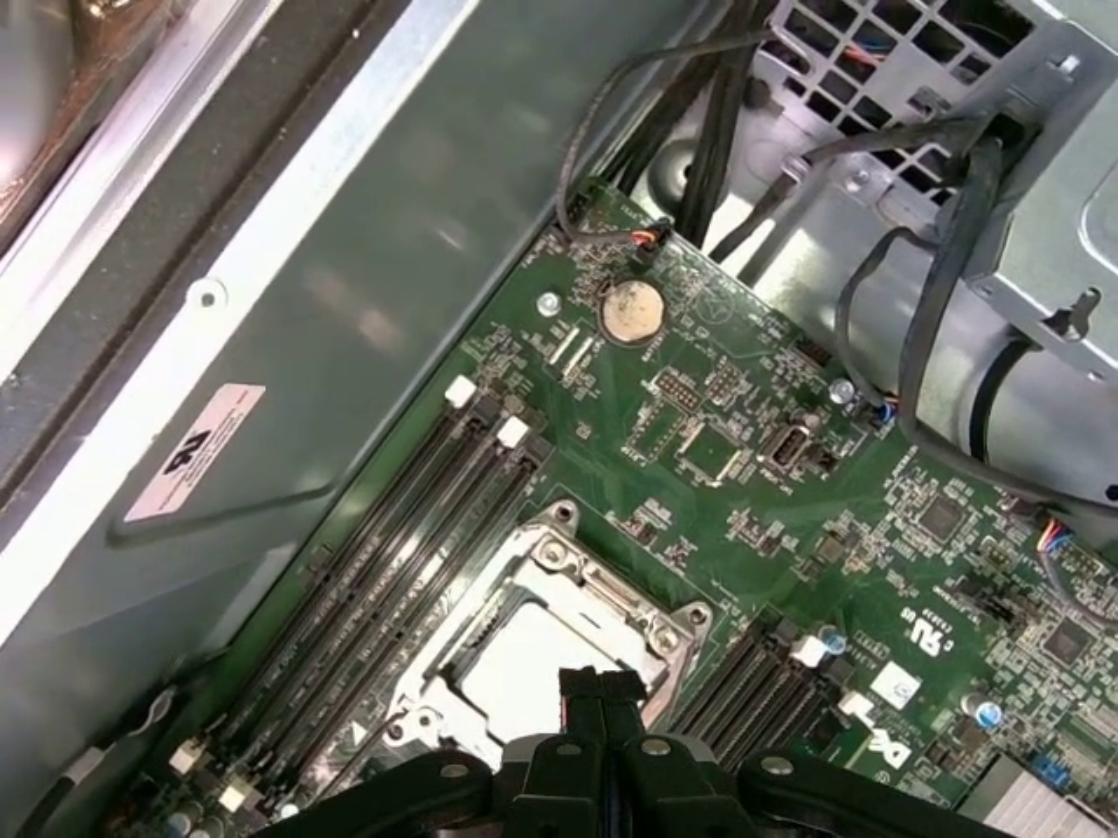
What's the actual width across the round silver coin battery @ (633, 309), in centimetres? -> I'd estimate 2.0 cm.
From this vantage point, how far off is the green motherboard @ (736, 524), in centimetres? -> The depth is 23.0 cm.
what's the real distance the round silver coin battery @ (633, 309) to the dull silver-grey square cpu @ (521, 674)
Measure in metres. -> Approximately 0.124 m.
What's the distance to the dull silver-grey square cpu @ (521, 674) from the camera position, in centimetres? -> Approximately 22.4 cm.
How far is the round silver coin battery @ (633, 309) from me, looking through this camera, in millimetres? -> Maybe 224 mm.
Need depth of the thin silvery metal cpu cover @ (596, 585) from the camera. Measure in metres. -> Around 0.225 m.
